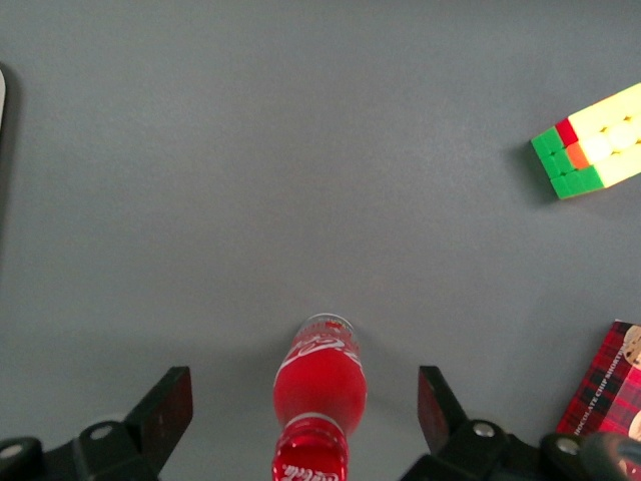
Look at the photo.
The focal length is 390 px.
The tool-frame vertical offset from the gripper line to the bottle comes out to 2 cm down.
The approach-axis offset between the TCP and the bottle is 3 cm.
